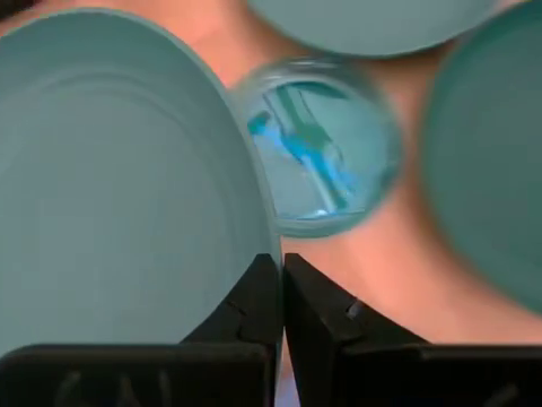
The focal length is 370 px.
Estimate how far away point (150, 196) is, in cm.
15.5
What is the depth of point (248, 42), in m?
0.335
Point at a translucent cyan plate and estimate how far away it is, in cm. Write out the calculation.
Pixel: (317, 117)
Opposite edges: (300, 60), (352, 225)
Span in the image = sqrt((352 - 300)**2 + (225 - 60)**2) = 173 px
True span ~ 15.1 cm
Distance from the camera = focal length * true span / span in the image = 370 * 15.1 / 173 = 32.3 cm
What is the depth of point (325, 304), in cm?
7.3
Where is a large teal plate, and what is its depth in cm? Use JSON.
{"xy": [76, 218], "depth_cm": 16.9}
